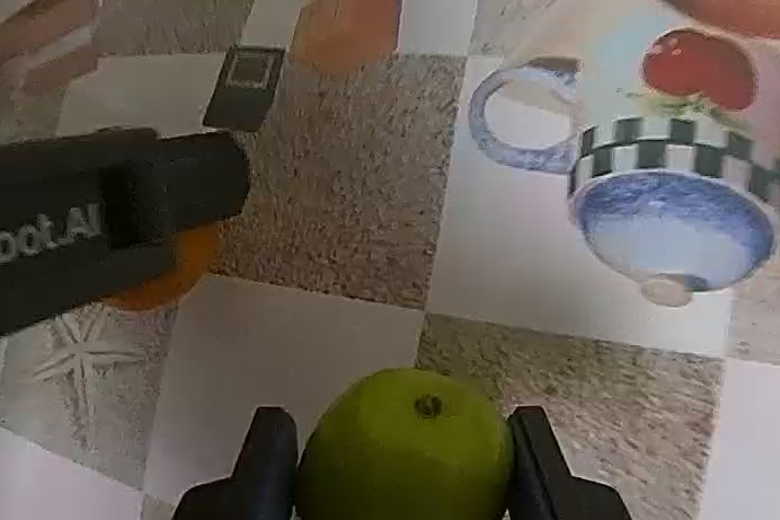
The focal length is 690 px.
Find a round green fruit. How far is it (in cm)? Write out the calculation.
Location: (396, 495)
Edges: (299, 471), (504, 499)
Size in the image = sqrt((504 - 299)^2 + (499 - 471)^2) = 207 px
Actual size ≈ 3.2 cm
Distance = focal length * actual size / size in the image = 690 * 3.2 / 207 = 10.7 cm
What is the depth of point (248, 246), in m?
0.17
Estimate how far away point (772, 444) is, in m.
0.12
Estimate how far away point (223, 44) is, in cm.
18.9
